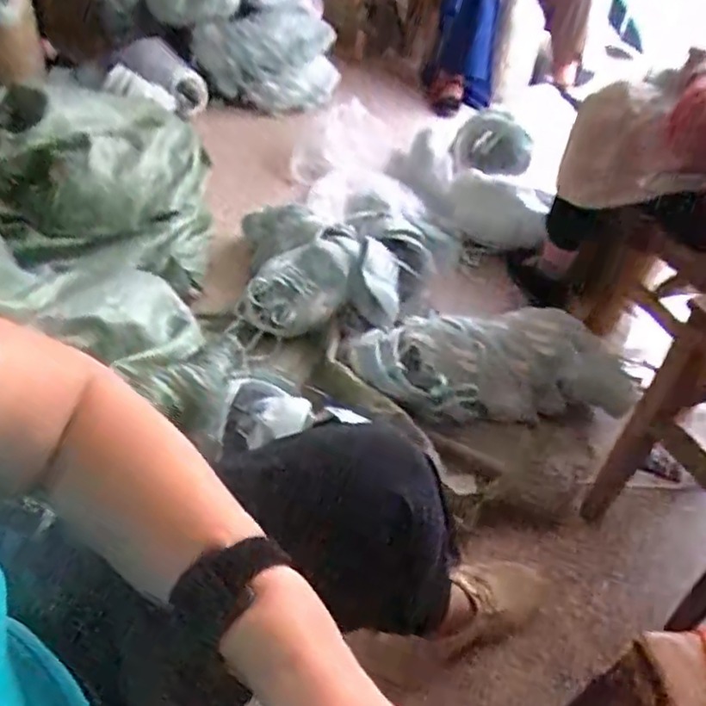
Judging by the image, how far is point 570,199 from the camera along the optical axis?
135.3 cm

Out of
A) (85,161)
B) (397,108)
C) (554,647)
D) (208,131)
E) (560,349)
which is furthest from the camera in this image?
(397,108)

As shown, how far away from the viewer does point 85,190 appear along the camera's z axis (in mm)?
1238

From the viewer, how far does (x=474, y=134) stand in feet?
5.842

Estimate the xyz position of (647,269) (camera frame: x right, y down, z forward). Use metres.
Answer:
(0.559, -0.157, 1.171)

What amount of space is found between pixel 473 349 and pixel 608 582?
423 mm

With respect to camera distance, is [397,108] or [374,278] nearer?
[374,278]

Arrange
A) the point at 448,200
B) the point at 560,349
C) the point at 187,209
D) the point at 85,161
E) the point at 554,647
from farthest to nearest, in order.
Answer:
the point at 448,200 > the point at 187,209 > the point at 85,161 > the point at 560,349 > the point at 554,647

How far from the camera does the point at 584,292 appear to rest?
1.380 m

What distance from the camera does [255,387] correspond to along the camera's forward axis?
0.886 m

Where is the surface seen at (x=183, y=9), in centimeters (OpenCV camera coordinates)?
(-58.1, -118.1, 212.2)

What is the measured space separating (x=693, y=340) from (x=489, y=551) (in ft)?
1.455

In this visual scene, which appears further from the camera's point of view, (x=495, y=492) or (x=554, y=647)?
(x=495, y=492)

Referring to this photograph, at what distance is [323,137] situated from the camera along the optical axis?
72.86 inches

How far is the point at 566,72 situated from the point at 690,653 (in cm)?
229.2

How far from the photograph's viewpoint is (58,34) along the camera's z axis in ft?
7.020

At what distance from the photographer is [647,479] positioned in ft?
3.487

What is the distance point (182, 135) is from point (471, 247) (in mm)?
784

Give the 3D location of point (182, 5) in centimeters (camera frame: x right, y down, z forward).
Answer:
(-58.3, -119.1, 211.7)

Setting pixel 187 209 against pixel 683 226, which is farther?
pixel 187 209

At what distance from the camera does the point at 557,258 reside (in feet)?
4.729

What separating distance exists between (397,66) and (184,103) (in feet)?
3.583

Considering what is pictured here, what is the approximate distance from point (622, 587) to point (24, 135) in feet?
4.615
